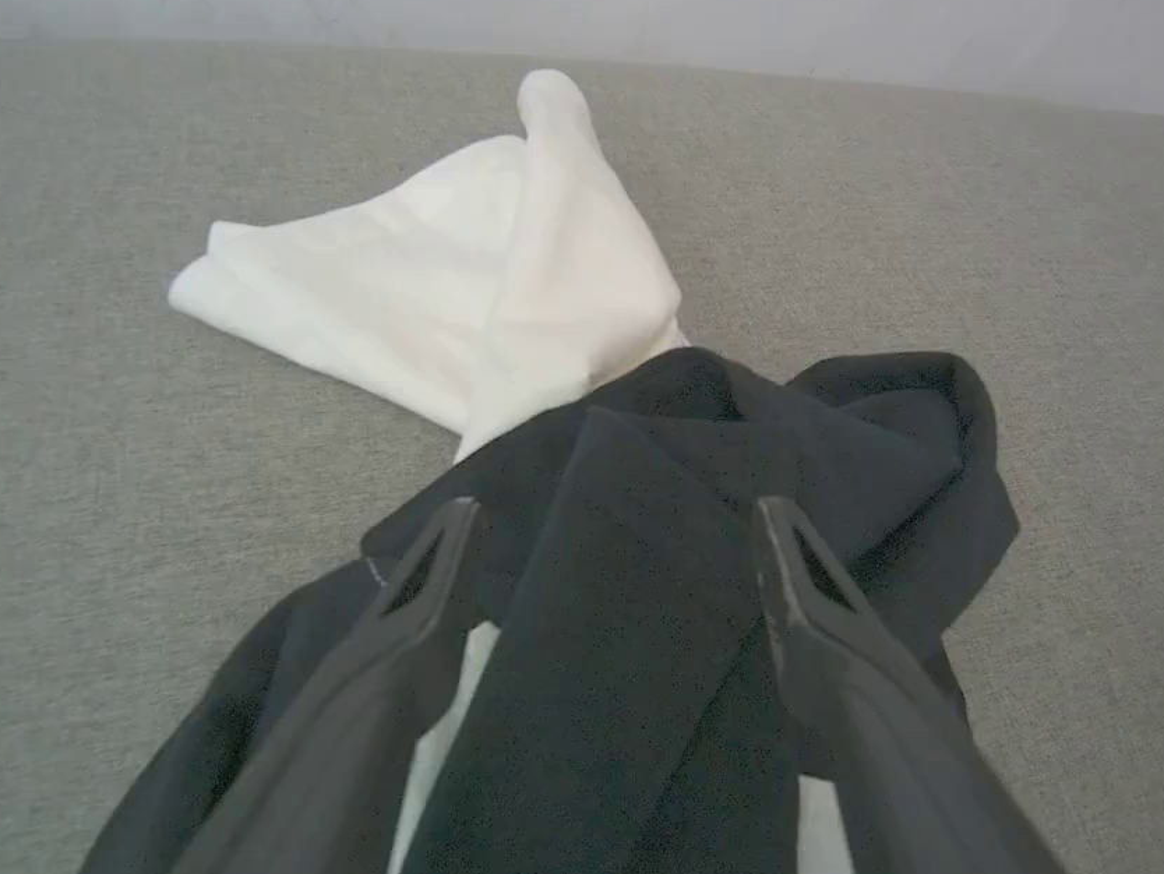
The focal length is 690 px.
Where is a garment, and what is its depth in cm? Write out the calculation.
Position in the image: (404, 306)
Edge pixels: (296, 361), (627, 197)
Size in the image = sqrt((627 - 296)**2 + (361 - 197)**2) = 369 px
Physical size ~ 11.5 cm
Distance from the camera = focal length * physical size / size in the image = 690 * 11.5 / 369 = 21.5 cm
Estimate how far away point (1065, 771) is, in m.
0.209
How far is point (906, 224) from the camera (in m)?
0.329
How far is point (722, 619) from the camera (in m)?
0.142
